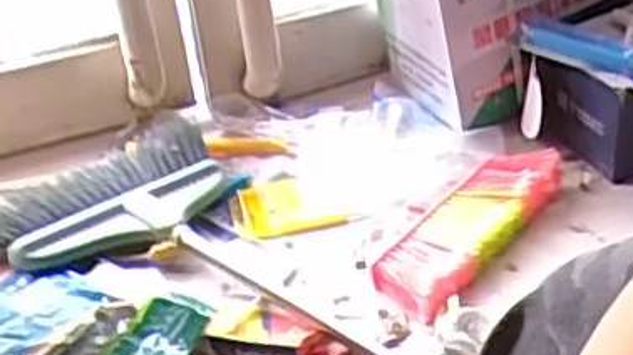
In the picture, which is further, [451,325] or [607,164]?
[607,164]

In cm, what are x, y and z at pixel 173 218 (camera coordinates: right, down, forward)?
(-17.8, 5.3, 132.5)

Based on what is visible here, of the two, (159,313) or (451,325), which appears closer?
(451,325)

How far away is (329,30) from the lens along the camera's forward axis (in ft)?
5.328

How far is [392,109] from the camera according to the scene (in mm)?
1512

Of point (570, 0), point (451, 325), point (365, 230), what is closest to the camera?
point (451, 325)

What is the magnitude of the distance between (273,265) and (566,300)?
2.934 feet

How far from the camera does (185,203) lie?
134.5 centimetres

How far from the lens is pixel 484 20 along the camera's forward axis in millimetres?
1375

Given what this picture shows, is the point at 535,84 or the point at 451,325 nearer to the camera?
the point at 451,325

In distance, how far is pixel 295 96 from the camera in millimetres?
1596

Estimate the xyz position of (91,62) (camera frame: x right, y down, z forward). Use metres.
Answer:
(-0.320, -0.164, 1.544)

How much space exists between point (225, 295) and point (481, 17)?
0.503 metres

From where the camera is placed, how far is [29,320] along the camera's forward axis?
3.867ft

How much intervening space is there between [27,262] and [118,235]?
108mm

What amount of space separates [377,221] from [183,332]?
0.302m

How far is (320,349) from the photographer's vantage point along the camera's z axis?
3.648ft

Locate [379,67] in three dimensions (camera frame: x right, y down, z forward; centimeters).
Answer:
(10.4, -18.0, 169.3)

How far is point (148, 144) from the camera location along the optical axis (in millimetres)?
1473

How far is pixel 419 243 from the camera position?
120.7 cm

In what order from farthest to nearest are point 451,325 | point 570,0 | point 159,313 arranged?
point 570,0 > point 159,313 > point 451,325

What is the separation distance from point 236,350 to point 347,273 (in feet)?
0.597

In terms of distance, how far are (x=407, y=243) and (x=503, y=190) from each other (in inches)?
6.50
